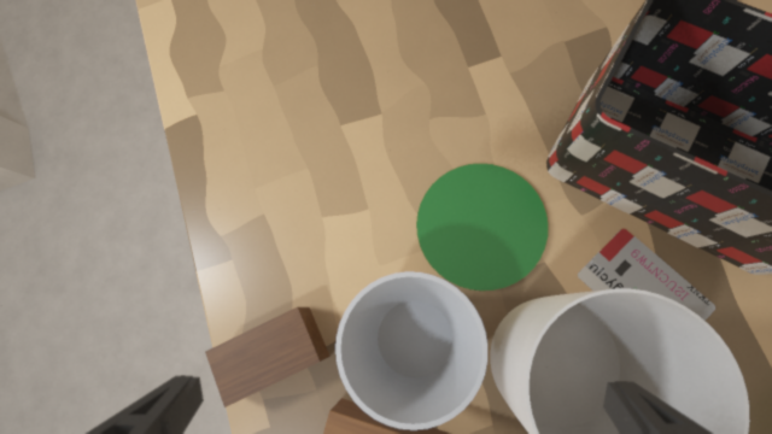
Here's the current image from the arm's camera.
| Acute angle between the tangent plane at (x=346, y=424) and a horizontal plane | 1° |
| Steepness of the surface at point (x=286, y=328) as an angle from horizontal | 0° |
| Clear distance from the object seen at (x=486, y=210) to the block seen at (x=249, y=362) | 102mm |
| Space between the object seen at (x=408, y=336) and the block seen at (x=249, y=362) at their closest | 31mm |
